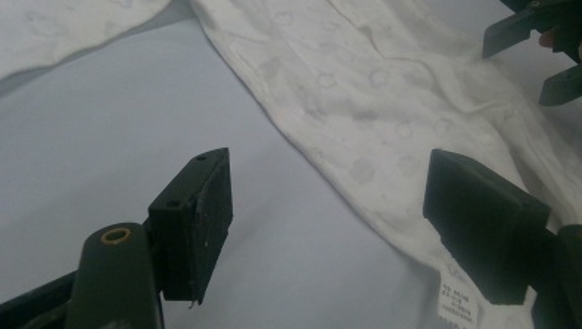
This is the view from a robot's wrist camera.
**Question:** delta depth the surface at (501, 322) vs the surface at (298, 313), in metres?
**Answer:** Roughly 0.030 m.

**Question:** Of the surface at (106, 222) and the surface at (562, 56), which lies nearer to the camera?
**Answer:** The surface at (106, 222).

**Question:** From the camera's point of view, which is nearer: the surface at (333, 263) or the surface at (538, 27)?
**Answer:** The surface at (333, 263).

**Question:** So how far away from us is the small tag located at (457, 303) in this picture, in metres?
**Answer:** Roughly 0.146 m.

